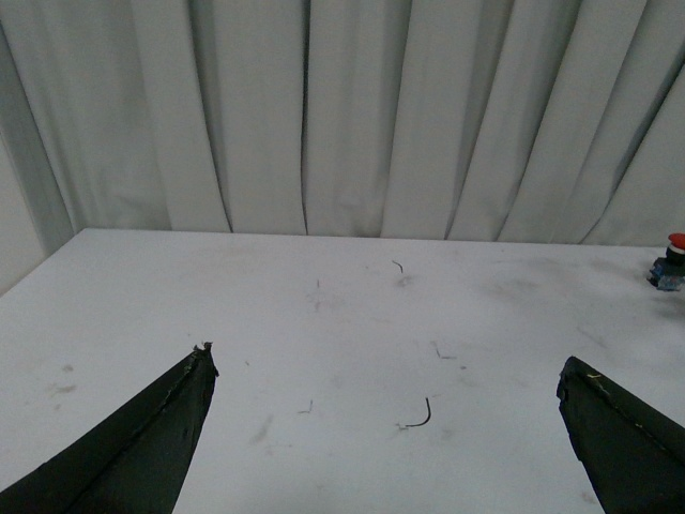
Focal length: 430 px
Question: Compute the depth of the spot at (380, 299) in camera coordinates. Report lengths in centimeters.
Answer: About 55.7 centimeters.

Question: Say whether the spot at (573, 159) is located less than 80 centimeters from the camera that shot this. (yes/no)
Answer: Yes.

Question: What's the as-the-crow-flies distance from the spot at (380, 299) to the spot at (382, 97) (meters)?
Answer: About 0.264 meters.

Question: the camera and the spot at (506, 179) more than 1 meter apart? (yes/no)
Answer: No.

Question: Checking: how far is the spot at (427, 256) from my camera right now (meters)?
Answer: About 0.657 meters.

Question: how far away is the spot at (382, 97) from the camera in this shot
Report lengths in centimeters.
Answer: About 55.8 centimeters.

